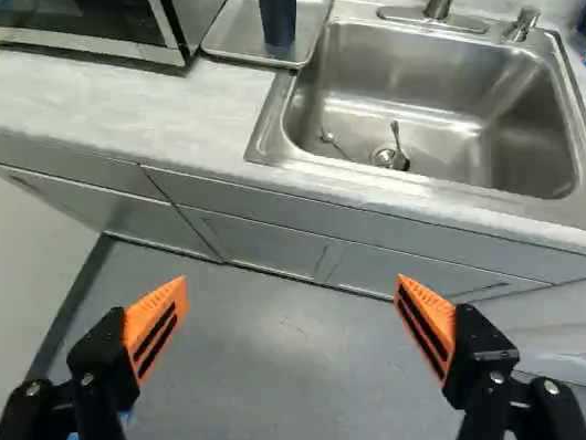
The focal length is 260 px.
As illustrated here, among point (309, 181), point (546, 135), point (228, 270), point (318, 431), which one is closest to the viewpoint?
point (309, 181)

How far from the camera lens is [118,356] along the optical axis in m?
0.111

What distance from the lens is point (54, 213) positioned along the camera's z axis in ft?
3.411

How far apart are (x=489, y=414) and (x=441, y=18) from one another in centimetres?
79.1

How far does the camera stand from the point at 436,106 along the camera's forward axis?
766mm

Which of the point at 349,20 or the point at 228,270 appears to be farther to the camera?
the point at 228,270

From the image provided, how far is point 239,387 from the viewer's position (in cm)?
107.9

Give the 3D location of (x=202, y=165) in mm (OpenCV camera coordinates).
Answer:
(-161, -97, 469)

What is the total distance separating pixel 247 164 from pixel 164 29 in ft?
0.907

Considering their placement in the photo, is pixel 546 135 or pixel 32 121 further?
pixel 546 135

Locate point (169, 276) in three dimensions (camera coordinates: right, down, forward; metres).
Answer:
(-0.589, 0.272, 1.250)

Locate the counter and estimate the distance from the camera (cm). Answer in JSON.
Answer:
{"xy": [145, 91], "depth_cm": 53.5}

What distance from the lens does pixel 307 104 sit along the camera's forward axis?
26.77 inches

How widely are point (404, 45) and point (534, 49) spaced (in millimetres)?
291

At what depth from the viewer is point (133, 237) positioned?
1194mm

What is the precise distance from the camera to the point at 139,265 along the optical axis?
4.158ft

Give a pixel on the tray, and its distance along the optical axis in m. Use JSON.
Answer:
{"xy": [237, 31], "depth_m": 0.617}

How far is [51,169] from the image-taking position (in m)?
0.639

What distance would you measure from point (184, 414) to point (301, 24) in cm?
138.1
